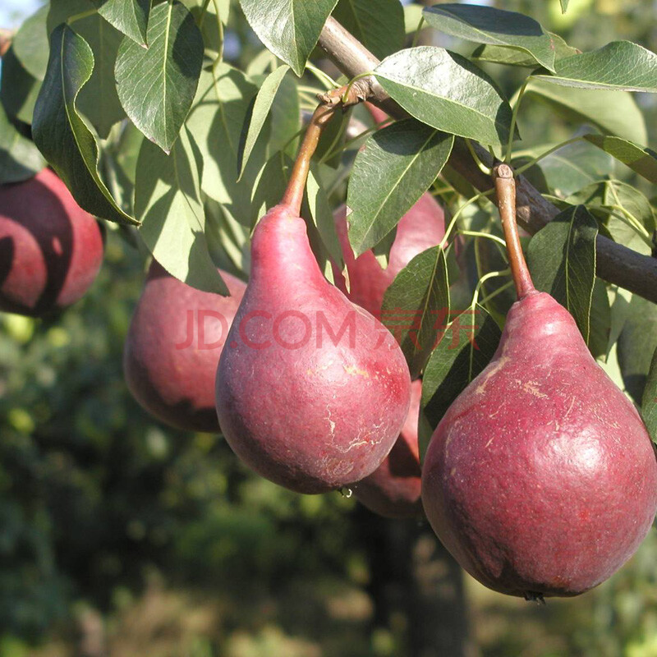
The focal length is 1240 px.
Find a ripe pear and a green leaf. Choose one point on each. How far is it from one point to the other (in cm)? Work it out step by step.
Ripe pear: at (307, 371), depth ≈ 39.7 cm
Green leaf: at (71, 127), depth ≈ 41.1 cm
Gap in the image plane ≈ 11.2 cm
Depth gap = 41.1 − 39.7 = 1.4 cm
Distance = √(gap in the image plane² + depth gap²) = √(11.2² + 1.4²) = 11.3 cm
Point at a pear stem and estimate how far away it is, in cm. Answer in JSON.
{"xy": [511, 228], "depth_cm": 41.4}
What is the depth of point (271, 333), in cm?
40.3
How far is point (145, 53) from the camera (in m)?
0.436
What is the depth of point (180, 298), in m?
0.539
